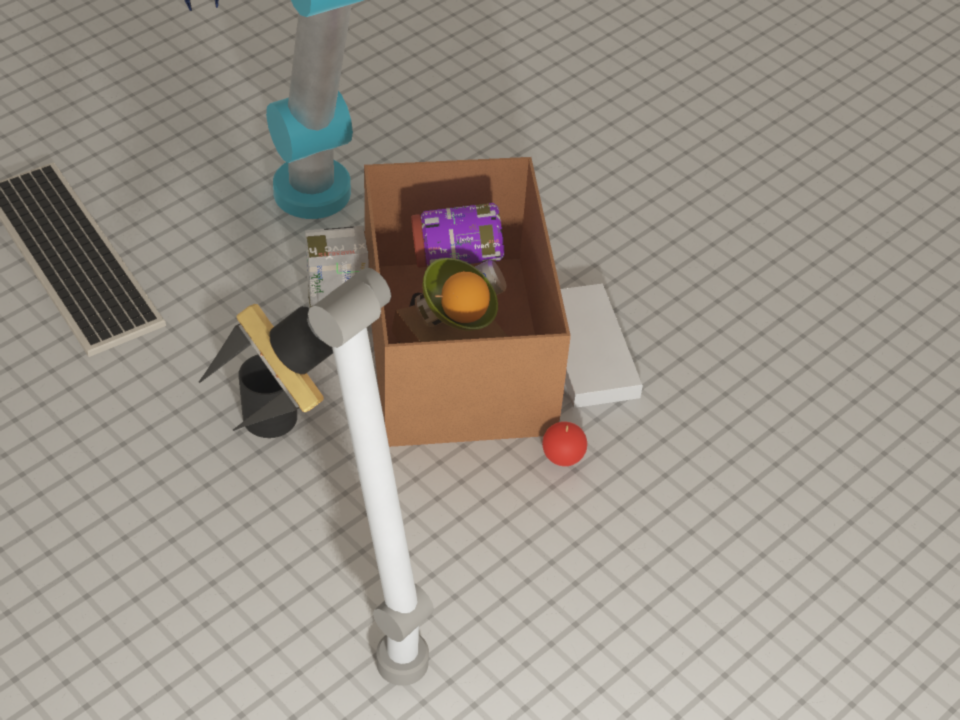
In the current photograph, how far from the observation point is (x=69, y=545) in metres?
2.233

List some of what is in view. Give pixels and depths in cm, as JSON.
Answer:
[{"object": "keyboard", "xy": [75, 261], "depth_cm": 257.9}, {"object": "box", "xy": [597, 350], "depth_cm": 248.3}]

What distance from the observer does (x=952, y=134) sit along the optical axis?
9.591ft

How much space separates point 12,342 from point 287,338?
27.11 inches

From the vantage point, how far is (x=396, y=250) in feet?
8.533

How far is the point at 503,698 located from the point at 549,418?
17.86 inches

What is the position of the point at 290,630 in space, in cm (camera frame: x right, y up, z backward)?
(-25.5, -36.4, -215.8)

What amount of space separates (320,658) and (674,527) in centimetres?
54.3

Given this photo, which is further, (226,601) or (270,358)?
(226,601)

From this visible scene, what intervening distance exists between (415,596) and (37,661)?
520 millimetres

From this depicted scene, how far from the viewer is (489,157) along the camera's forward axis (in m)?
2.822

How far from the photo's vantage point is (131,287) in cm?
254.6

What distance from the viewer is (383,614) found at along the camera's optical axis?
79.21 inches

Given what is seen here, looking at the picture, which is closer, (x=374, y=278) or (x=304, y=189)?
(x=374, y=278)

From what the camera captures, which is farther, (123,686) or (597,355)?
(597,355)

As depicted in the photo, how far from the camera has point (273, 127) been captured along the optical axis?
2618 millimetres

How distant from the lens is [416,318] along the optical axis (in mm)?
2462

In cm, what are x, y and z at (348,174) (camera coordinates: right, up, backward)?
(-22.3, 31.5, -272.5)
